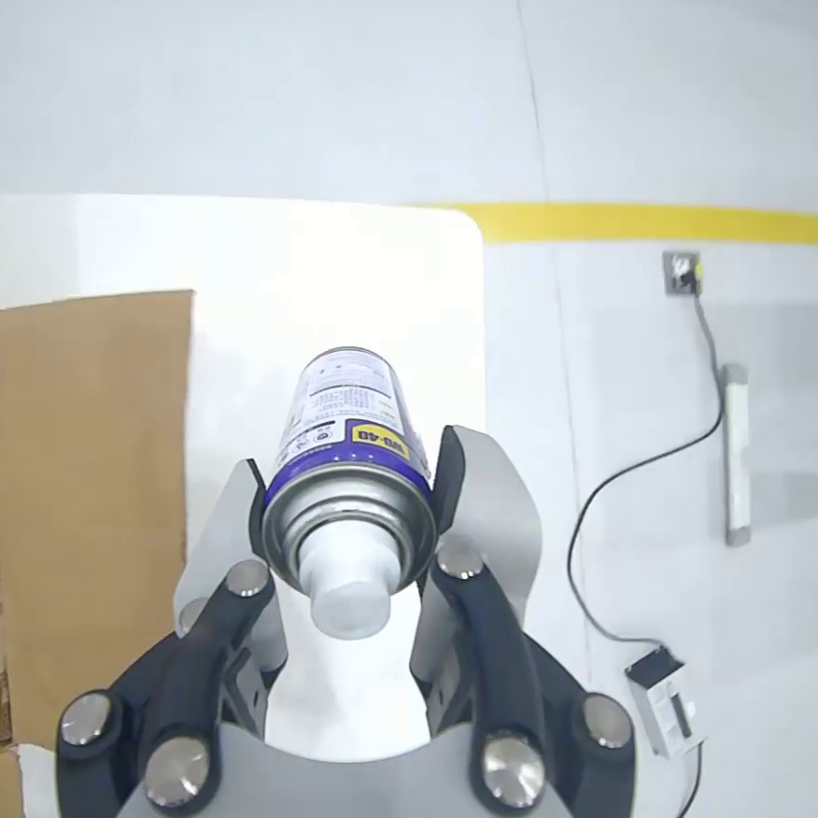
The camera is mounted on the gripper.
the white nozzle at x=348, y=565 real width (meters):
0.022
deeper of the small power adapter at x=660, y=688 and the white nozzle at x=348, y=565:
small power adapter
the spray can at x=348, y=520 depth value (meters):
0.105
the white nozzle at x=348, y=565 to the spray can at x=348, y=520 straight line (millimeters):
12
